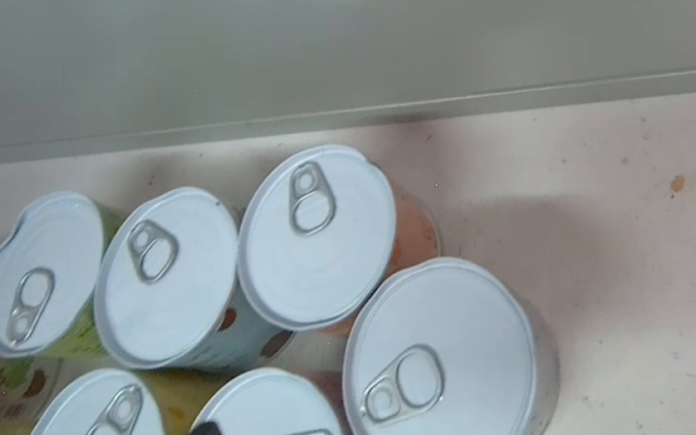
* **the surface at (x=467, y=430) observed depth:** 0.204 meters
* **distance from camera to the surface at (x=129, y=38):** 0.268 meters
* **the surface at (x=609, y=383) distance from lens:** 0.236 meters
